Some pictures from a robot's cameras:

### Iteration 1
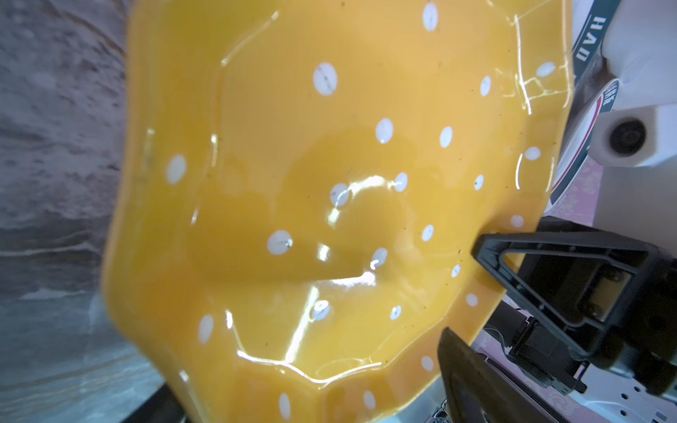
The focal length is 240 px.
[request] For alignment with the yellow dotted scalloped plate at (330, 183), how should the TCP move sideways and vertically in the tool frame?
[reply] 1 millimeter left, then 53 millimeters up

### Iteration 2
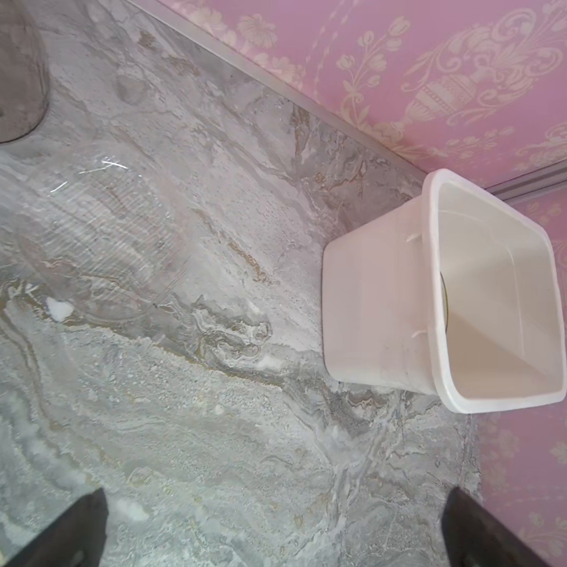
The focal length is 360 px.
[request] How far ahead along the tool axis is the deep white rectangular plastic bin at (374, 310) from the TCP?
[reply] 297 millimeters
